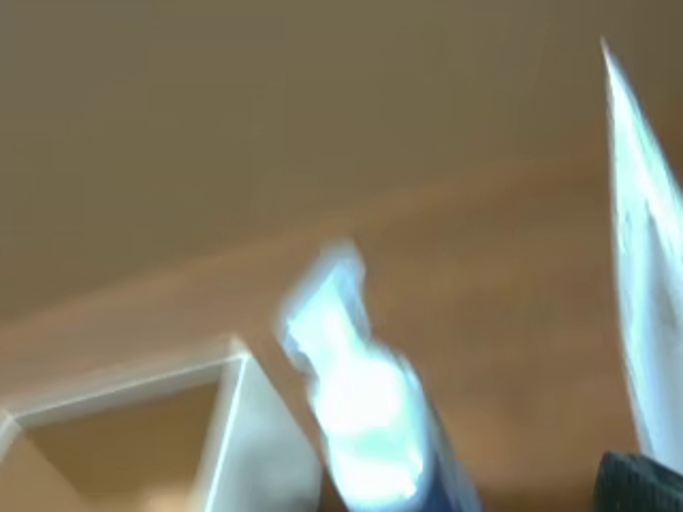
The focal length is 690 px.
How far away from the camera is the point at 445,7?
570mm

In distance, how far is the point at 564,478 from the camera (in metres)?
0.37

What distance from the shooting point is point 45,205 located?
0.72 metres

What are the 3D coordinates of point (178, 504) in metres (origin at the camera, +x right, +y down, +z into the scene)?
(-0.110, 0.166, 0.461)

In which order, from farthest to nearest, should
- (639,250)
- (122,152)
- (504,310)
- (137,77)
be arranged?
1. (122,152)
2. (137,77)
3. (504,310)
4. (639,250)

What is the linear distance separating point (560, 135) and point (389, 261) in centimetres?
19.4

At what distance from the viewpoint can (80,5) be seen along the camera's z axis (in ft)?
1.92

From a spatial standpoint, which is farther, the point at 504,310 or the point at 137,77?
the point at 137,77

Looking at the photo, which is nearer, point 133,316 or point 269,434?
point 269,434

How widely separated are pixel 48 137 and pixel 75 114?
0.04 metres

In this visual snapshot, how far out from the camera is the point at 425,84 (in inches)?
24.12

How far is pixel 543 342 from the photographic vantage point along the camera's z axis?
0.45m

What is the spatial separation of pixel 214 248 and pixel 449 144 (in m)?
0.27

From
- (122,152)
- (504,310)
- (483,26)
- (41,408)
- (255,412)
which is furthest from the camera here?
(122,152)

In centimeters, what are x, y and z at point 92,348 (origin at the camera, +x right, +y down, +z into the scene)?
(-25.3, 9.4, 68.8)

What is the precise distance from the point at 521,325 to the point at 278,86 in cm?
30.6

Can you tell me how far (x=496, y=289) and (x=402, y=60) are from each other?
0.22m

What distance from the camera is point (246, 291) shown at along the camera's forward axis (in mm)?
650

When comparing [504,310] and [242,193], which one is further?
[242,193]

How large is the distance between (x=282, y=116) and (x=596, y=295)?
321 millimetres

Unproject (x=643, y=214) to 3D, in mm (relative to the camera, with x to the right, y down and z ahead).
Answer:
(92, -13, 222)

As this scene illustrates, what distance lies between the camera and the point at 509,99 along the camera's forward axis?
61.5 centimetres

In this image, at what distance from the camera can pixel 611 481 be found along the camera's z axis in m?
0.10
